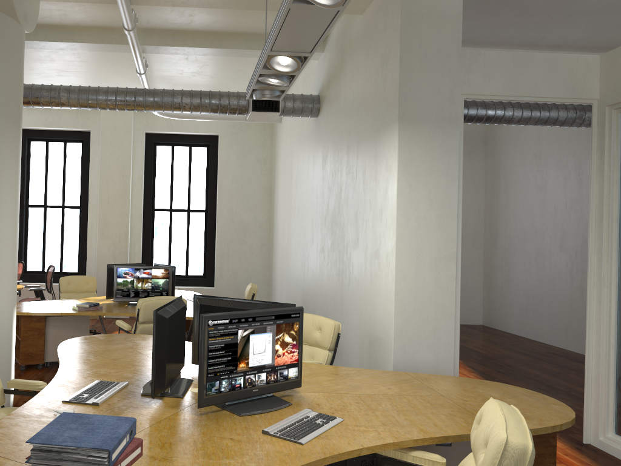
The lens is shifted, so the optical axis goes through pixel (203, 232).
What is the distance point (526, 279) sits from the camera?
10.2 m

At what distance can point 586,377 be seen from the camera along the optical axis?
472cm

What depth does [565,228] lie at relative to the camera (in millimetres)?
9219

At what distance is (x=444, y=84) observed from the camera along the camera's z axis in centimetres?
468

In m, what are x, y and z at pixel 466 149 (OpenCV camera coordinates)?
(5.75, -1.82, 11.73)

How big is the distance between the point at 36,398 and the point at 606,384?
4.65m

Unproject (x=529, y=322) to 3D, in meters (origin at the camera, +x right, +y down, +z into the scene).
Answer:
(6.13, 1.68, 10.09)

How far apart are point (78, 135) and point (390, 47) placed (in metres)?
8.06

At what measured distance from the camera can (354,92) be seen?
5933 millimetres

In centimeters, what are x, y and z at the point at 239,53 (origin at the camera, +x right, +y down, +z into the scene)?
(50, -250, 750)

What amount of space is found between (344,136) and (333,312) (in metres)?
2.10

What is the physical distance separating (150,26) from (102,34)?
72 centimetres

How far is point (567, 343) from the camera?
9.09 meters

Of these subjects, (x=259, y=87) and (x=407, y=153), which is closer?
(x=259, y=87)

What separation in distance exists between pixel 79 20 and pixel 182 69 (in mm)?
2241

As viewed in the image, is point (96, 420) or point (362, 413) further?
point (362, 413)

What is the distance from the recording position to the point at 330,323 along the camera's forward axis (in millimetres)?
4806

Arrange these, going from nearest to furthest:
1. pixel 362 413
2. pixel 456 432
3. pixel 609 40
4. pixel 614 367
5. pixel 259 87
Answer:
1. pixel 456 432
2. pixel 362 413
3. pixel 259 87
4. pixel 614 367
5. pixel 609 40

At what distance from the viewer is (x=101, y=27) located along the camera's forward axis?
7060 mm

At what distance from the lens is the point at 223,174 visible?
1155 centimetres

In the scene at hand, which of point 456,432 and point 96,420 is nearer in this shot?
point 96,420

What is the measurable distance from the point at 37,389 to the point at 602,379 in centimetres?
466

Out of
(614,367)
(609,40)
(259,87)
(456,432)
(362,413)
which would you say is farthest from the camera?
(609,40)
